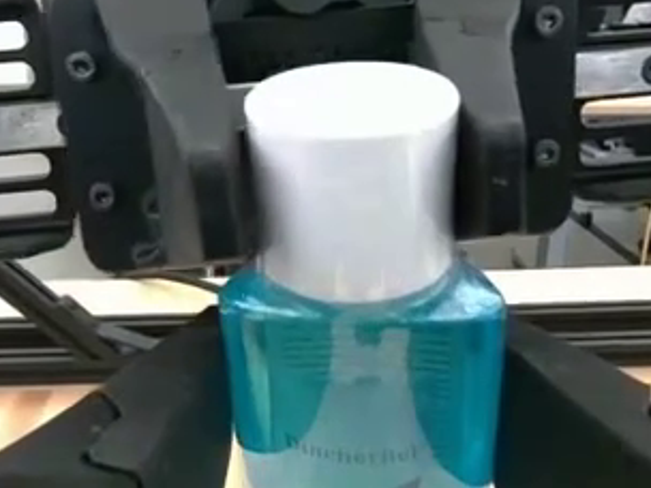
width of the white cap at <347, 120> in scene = 0.9 in
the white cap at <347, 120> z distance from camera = 3.0 in
